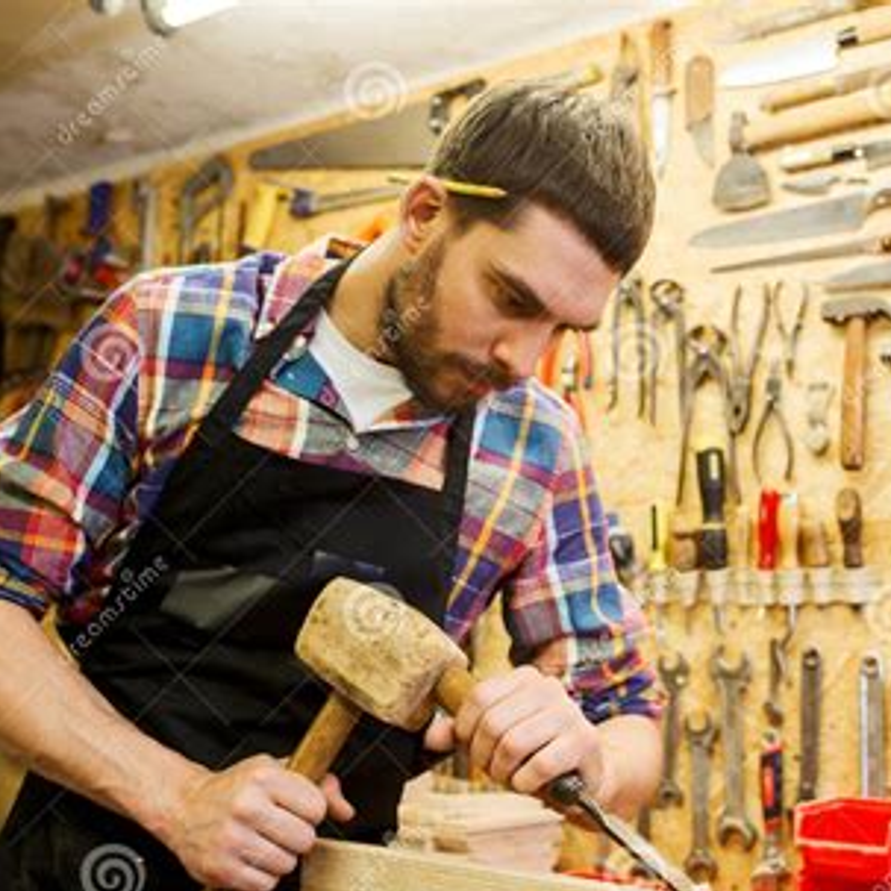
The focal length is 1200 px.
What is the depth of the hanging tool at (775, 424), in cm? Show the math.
Edges: (773, 363), (773, 485)
Real span across the view ≈ 23.6 cm
Span in pixels = 485 - 363 = 122 px
Depth = focal length · real span / span in pixels = 1200 · 23.6 / 122 = 232.1 cm
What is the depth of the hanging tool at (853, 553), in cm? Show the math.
Edges: (846, 487), (859, 604)
Real span across the view ≈ 21.5 cm
Span in pixels = √((859 - 846)² + (604 - 487)²) = 118 px
Depth = focal length · real span / span in pixels = 1200 · 21.5 / 118 = 218.6 cm
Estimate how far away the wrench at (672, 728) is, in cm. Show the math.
Edges: (673, 652), (673, 804)
Real span across the view ≈ 30.1 cm
Span in pixels = 804 - 652 = 152 px
Depth = focal length · real span / span in pixels = 1200 · 30.1 / 152 = 237.6 cm
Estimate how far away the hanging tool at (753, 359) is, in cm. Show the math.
Edges: (766, 284), (733, 435)
Real span across the view ≈ 30.2 cm
Span in pixels = √((766 - 733)² + (435 - 284)²) = 155 px
Depth = focal length · real span / span in pixels = 1200 · 30.2 / 155 = 233.8 cm
